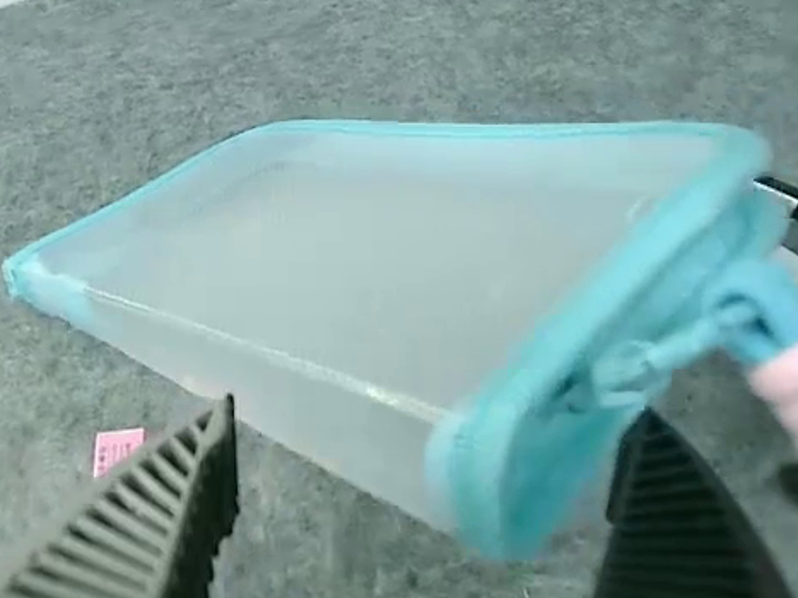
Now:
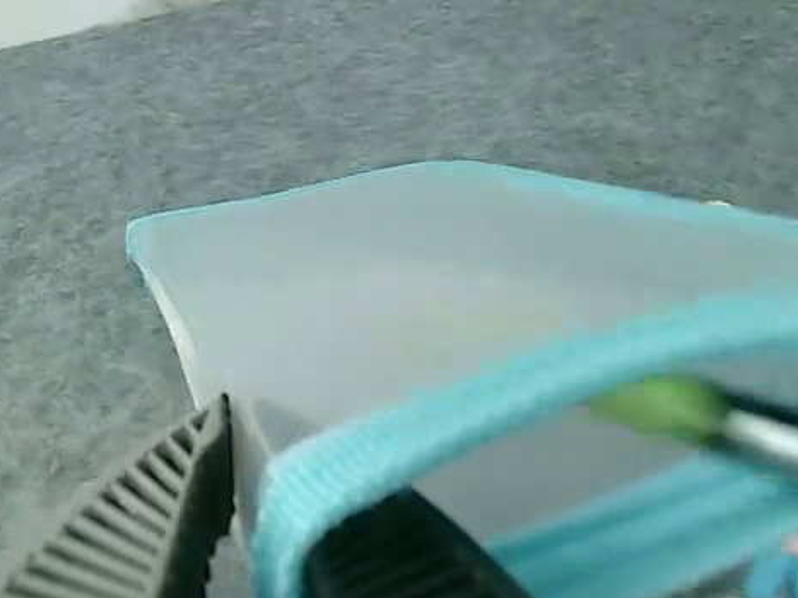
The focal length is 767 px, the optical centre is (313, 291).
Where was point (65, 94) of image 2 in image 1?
[46, 59]
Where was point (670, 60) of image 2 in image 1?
[625, 7]
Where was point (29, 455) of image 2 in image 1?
[45, 409]
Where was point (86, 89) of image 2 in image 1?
[66, 53]
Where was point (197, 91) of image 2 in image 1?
[174, 52]
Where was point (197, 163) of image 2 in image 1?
[179, 125]
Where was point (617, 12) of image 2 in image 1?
out of view
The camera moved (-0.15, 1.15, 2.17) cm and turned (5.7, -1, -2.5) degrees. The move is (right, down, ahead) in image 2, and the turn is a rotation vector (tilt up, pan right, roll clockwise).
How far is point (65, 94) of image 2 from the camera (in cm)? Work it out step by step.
Match in image 1: (46, 59)
Lens distortion: small
Corrected for the turn = (46, 59) rotated by (-5.7, 1, 2.5) degrees = (76, 130)
Parallax in y = 130 - 94 = 36 px
Pixels from centre = 130 - 291 = -161 px
Depth = (focal length · move down - pixels from centre · move ahead) / parallax = (767 · 1.15 - (-161) · 2.17) / 36 = (882.05 - (-349.37)) / 36 = 1231.42 / 36 = 34.2 cm
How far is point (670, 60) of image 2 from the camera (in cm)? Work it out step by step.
Match in image 1: (625, 7)
Lens distortion: small
Corrected for the turn = (625, 7) rotated by (-5.7, 1, 2.5) degrees = (641, 103)
Parallax in y = 103 - 60 = 43 px
Pixels from centre = 103 - 291 = -188 px
Depth = (focal length · move down - pixels from centre · move ahead) / parallax = (767 · 1.15 - (-188) · 2.17) / 43 = (882.05 - (-407.96)) / 43 = 1290.01 / 43 = 30.0 cm
